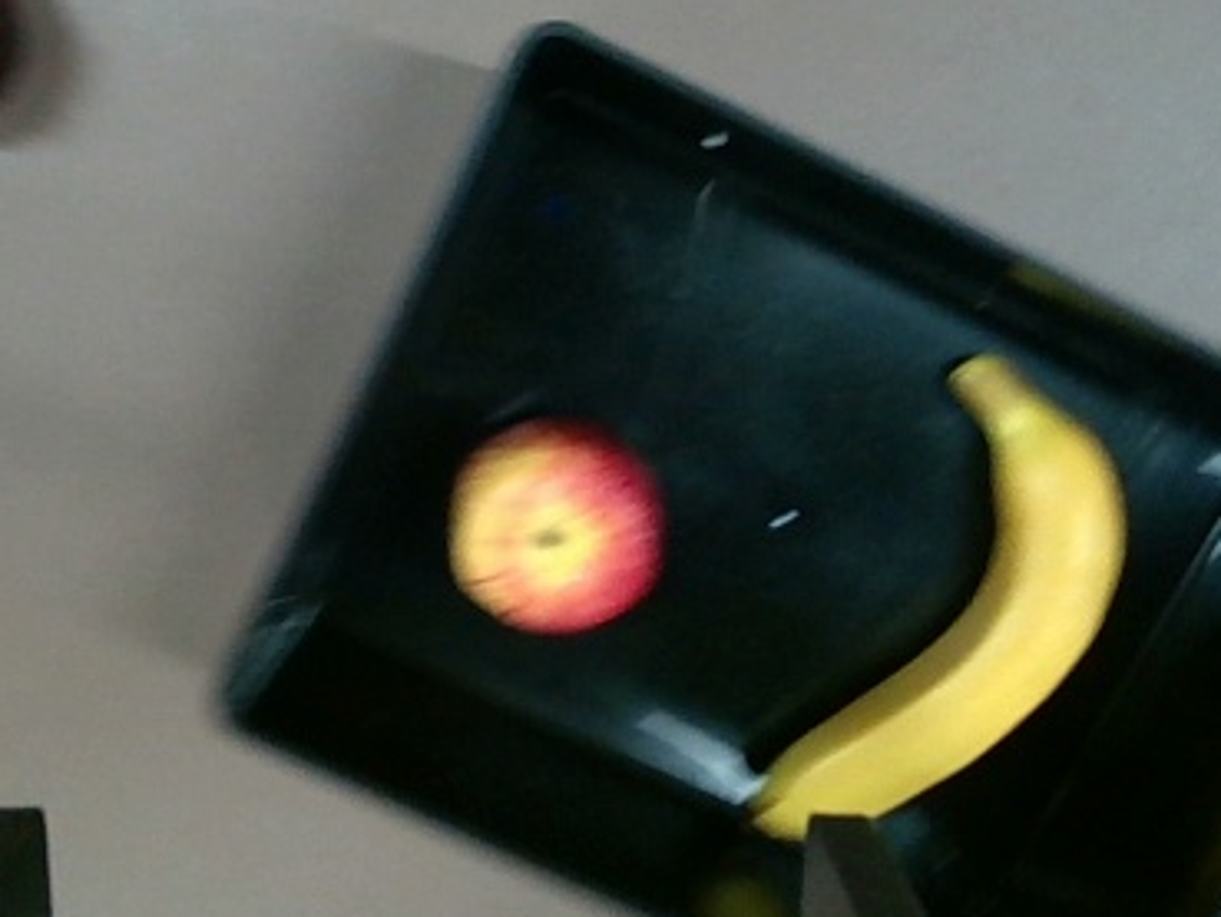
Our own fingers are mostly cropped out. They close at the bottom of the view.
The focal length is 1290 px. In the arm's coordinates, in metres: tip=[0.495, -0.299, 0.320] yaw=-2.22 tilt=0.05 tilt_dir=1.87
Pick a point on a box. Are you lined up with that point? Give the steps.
Box: pixel (795, 299)
Going straight down, the gripper lands at: (500, 483)
Offset right in the image ~ 0.107 m
Offset up in the image ~ 0.055 m
Image right, in the arm's axes = (cos(yaw), sin(yaw)) = (cos(-2.22), sin(-2.22)) = (-0.605, -0.797)
Image up, in the arm's axes = (-sin(yaw), cos(yaw)) = (0.797, -0.605)
Move = offset right * image right + offset up * image up = 0.107 * (-0.605, -0.797) + 0.055 * (0.797, -0.605) = (-0.021, -0.119) m
Target = tip + move = (0.495, -0.299) + (-0.021, -0.119) = (0.474, -0.418) m
Distance to move = sqrt((-0.021)**2 + (-0.119)**2) = 0.121 m
Lined up (within 0.02 m)? 0.121 >= 0.02, so no
